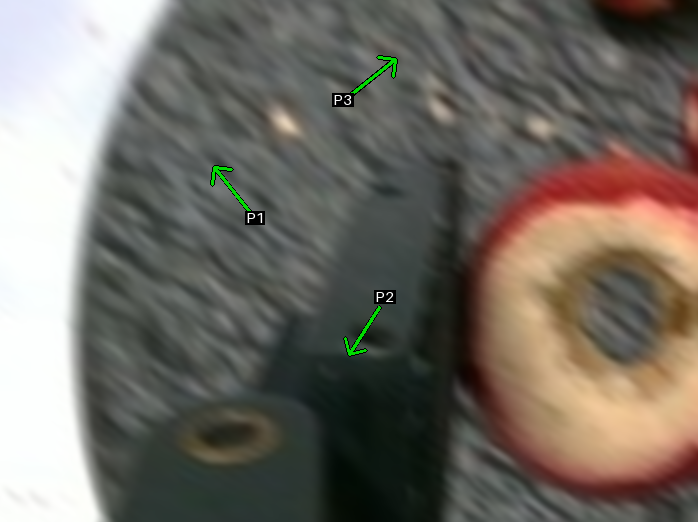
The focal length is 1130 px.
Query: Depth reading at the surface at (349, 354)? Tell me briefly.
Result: 2.8 inches from the camera.
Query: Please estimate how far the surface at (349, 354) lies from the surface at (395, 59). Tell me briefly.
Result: approx 5.9 inches
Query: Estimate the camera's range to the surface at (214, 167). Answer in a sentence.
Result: It's roughly 8.6 inches from the lens.
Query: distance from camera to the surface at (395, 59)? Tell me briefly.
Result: About 8.5 inches.
